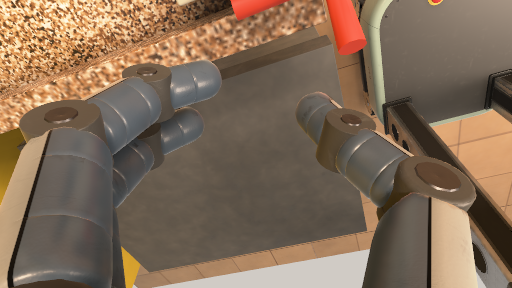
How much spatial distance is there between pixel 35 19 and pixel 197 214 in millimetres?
637

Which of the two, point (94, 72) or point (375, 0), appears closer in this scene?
point (94, 72)

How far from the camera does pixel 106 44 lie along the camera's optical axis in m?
0.268

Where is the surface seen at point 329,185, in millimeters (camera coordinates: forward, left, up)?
(739, -188, -106)

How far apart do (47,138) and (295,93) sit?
1.788 ft

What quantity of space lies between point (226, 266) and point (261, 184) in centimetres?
168.3

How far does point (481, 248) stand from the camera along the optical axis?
60.3cm

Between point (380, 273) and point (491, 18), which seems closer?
point (380, 273)

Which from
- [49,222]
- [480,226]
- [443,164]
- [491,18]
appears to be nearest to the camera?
[49,222]

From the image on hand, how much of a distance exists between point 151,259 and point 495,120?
64.40 inches

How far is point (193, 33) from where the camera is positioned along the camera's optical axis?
0.232m

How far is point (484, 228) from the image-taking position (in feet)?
2.017

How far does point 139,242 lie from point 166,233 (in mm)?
104

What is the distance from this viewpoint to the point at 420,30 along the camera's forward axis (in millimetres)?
892

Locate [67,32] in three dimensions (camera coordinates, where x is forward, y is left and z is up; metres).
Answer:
(0.262, 0.171, 0.101)

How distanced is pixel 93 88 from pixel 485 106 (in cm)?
125.3

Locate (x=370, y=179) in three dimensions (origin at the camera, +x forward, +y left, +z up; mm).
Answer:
(91, -36, -11)

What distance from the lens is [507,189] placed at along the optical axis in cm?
166.9

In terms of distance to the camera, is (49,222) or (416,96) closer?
(49,222)

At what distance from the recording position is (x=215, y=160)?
692 millimetres

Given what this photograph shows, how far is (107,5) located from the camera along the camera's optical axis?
248 millimetres

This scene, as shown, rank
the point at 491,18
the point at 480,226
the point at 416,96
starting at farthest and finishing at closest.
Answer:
the point at 416,96, the point at 491,18, the point at 480,226

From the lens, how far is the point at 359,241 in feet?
6.505
